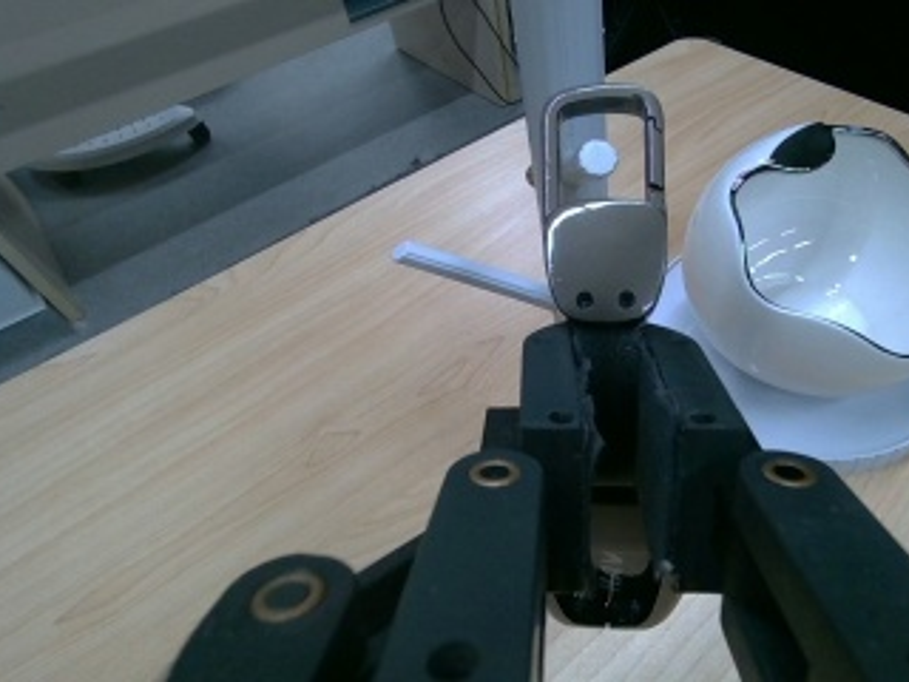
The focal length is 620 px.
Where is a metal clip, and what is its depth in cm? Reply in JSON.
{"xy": [603, 271], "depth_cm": 11.1}
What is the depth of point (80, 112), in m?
1.140
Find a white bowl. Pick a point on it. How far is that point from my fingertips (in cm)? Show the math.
Where the fingertips would meet: at (595, 382), depth ~ 11.4 cm
White bowl: at (833, 240), depth ~ 33.4 cm
Ahead = object depth - fingertip depth = 33.4 - 11.4 = 22.0 cm
Right of the fingertips ~ 14.8 cm
Down from the fingertips ~ -6.3 cm
Total distance = sqrt(ahead**2 + right**2 + down**2) = sqrt(22.0**2 + 14.8**2 + (-6.3)**2) = 27.3 cm
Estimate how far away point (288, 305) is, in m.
0.406
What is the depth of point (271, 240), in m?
1.429
